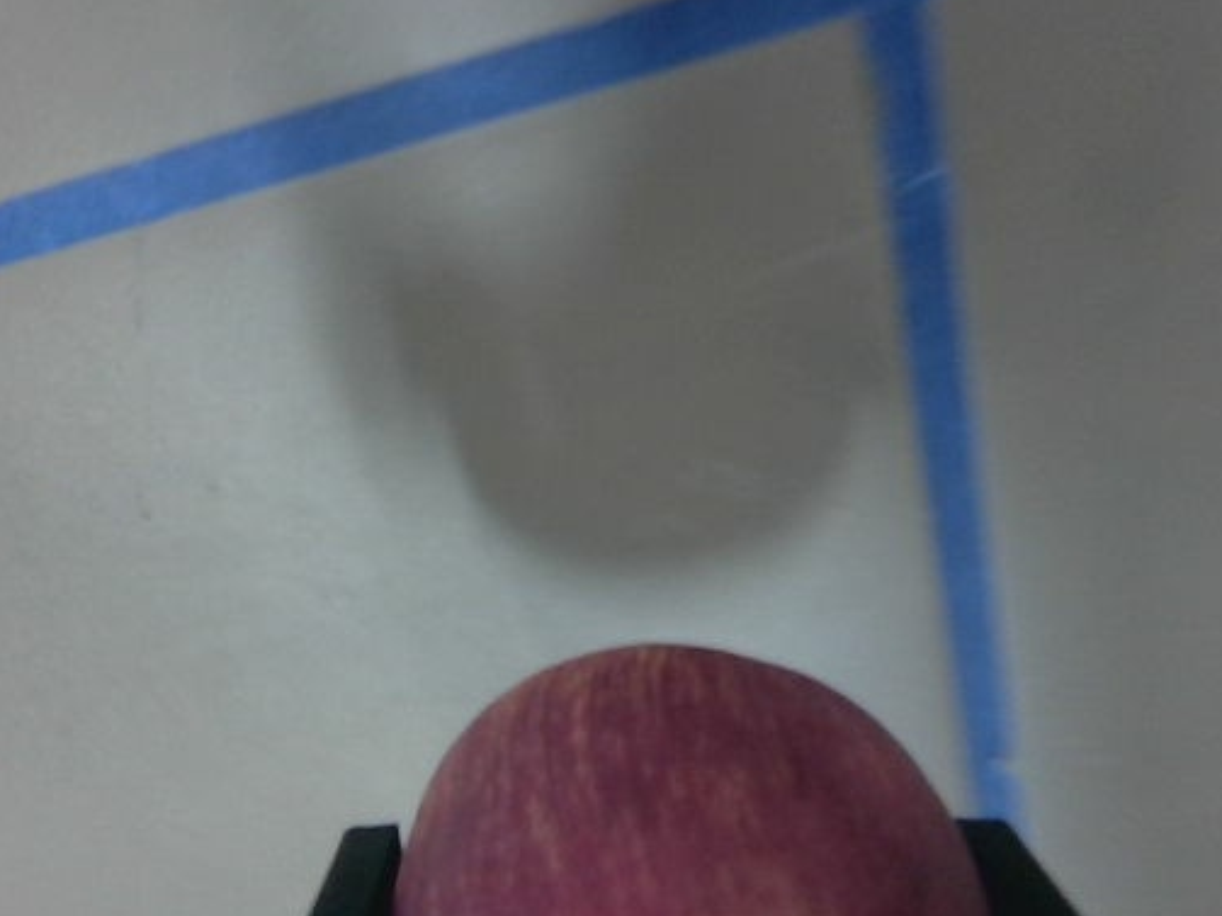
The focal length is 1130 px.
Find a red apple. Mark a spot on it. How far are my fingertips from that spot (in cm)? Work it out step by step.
Where the fingertips would meet: at (672, 867), depth ≈ 16.0 cm
Red apple: at (671, 846), depth ≈ 12.9 cm
Ahead = object depth − fingertip depth = 12.9 − 16.0 = -3.1 cm
Right of the fingertips ≈ -0.2 cm
Down from the fingertips ≈ -1.4 cm
Distance = √(ahead² + right² + down²) = √((-3.1)² + (-0.2)² + (-1.4)²) = 3.4 cm
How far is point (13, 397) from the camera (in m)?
0.20
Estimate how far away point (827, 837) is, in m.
0.13
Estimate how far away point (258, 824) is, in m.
0.24
